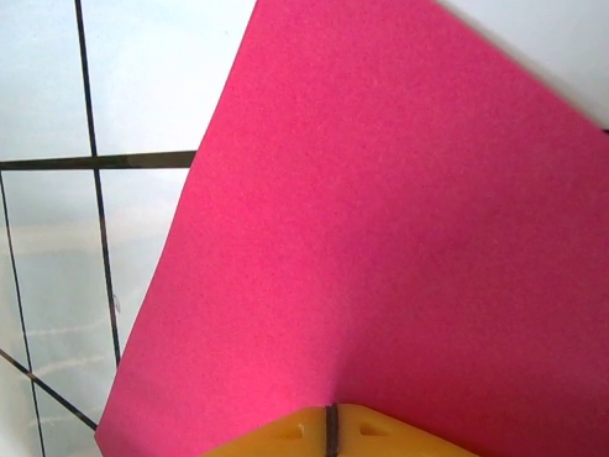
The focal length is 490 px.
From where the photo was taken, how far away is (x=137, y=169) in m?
0.135

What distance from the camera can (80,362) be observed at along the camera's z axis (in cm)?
18.7

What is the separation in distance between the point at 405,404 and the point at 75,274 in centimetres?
13.9

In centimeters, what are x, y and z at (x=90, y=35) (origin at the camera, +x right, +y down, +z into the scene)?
(-6.1, -5.5, 14.4)

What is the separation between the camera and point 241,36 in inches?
3.89

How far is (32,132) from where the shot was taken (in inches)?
7.35

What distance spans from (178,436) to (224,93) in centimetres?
9.7

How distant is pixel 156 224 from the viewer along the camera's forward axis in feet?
0.434

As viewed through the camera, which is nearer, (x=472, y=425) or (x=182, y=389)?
(x=472, y=425)

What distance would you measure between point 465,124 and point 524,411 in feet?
0.138

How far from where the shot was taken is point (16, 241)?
220 millimetres

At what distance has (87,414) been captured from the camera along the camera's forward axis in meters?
0.191

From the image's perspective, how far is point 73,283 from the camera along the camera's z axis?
0.181 metres

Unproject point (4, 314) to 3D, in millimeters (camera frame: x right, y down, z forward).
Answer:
(-155, 44, 253)

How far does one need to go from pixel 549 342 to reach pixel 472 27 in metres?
0.044

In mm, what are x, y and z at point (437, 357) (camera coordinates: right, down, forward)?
(21, 20, 76)

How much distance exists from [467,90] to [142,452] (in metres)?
0.151

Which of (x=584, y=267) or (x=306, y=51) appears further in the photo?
(x=306, y=51)

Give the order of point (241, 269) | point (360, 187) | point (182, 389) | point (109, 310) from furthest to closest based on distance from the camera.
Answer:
point (109, 310)
point (182, 389)
point (241, 269)
point (360, 187)

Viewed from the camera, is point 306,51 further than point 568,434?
Yes

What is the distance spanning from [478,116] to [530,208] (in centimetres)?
1.4

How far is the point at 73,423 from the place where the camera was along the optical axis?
204 millimetres

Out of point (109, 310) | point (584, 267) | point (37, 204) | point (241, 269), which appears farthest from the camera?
point (37, 204)
